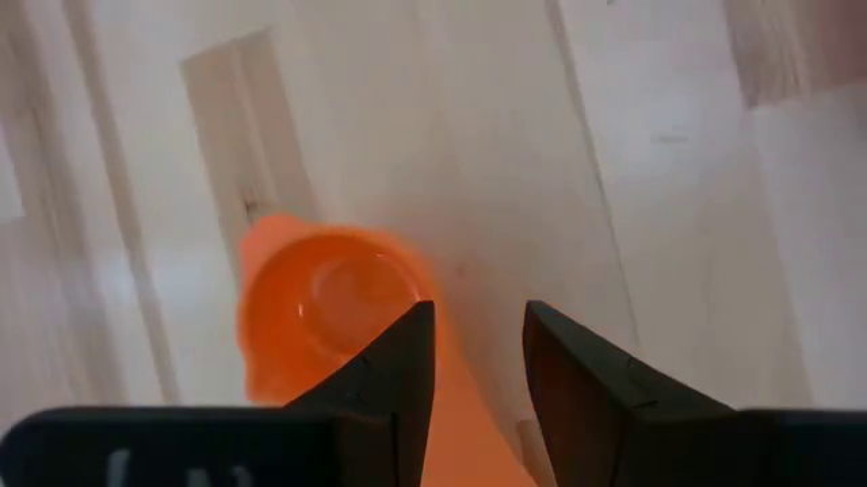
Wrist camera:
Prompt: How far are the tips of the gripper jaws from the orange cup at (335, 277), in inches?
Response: 2.3 in

